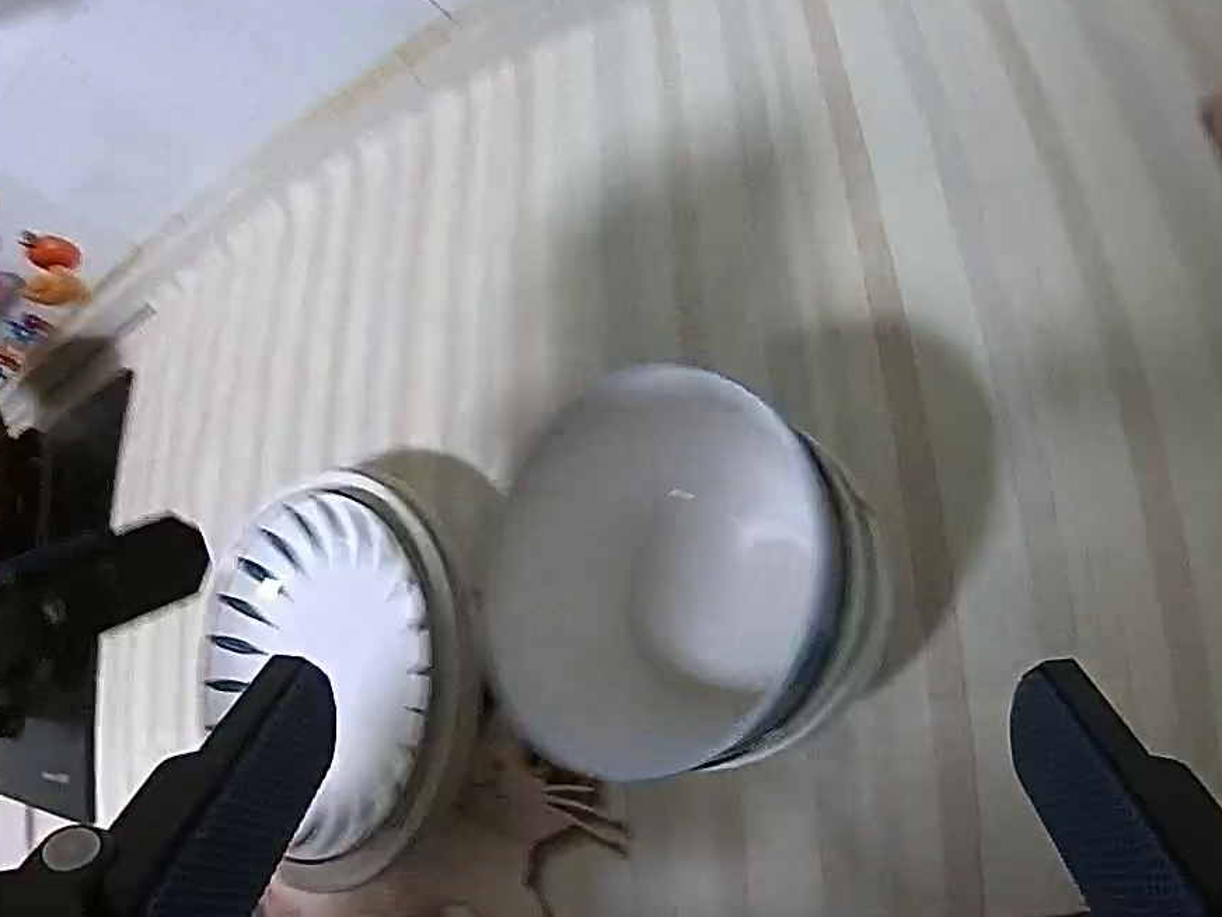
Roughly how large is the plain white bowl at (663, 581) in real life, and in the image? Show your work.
Physical size ~ 11.9 cm
Edge pixels: (618, 779), (719, 375)
Size in the image = sqrt((719 - 618)**2 + (779 - 375)**2) = 416 px
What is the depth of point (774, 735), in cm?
24.1
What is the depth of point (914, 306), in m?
0.32
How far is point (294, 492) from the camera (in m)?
0.42
